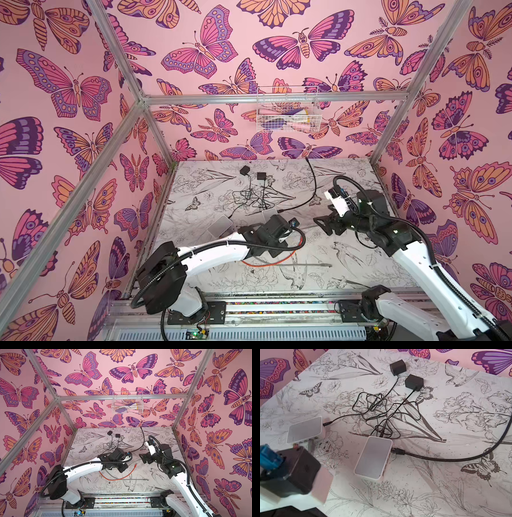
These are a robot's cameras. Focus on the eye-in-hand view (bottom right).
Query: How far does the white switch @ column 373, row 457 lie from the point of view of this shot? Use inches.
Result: Somewhere near 15.2 inches.
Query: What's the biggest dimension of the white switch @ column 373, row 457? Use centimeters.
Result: I'd say 10.3 centimeters.
